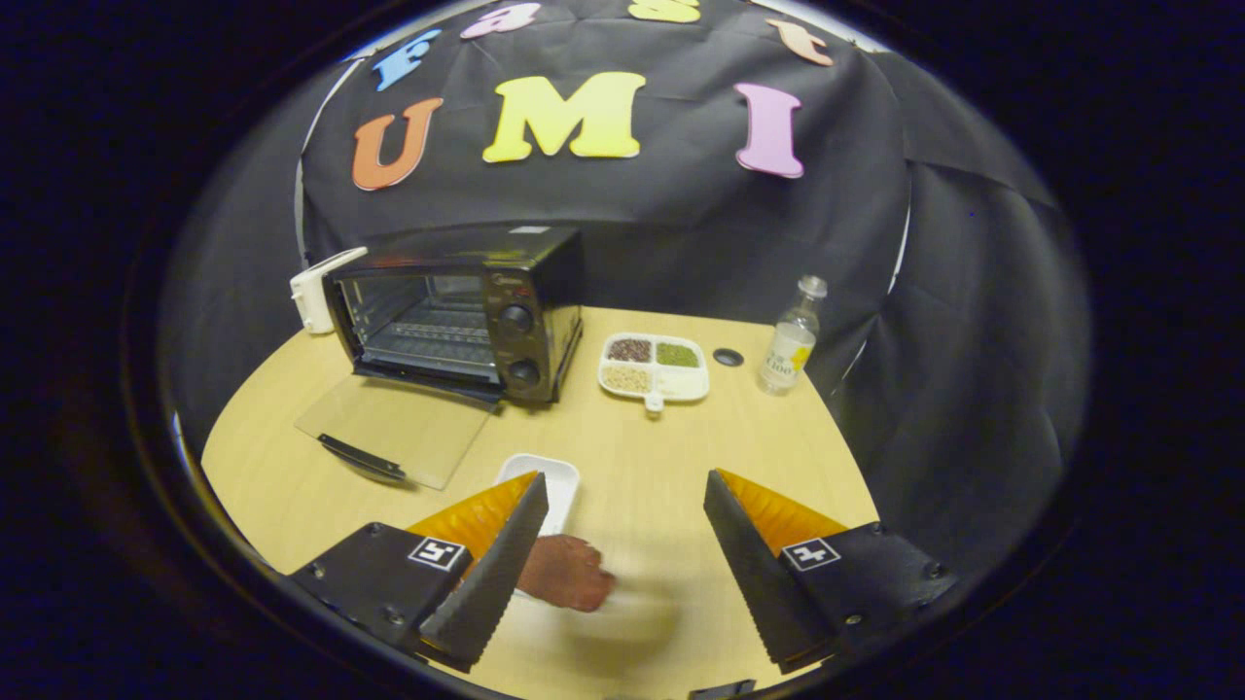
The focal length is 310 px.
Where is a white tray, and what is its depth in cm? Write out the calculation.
Position in the image: (676, 382)
Edges: (598, 366), (708, 379)
Size in pixels = sqrt((708 - 598)^2 + (379 - 366)^2) = 111 px
Physical size ≈ 15.3 cm
Depth = focal length * physical size / size in pixels = 310 * 15.3 / 111 = 42.7 cm
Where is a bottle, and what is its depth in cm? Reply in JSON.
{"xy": [798, 327], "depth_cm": 36.1}
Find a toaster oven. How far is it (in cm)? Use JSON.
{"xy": [455, 299], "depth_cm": 50.0}
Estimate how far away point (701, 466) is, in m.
0.30
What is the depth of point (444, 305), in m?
0.49
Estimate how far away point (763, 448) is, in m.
0.33
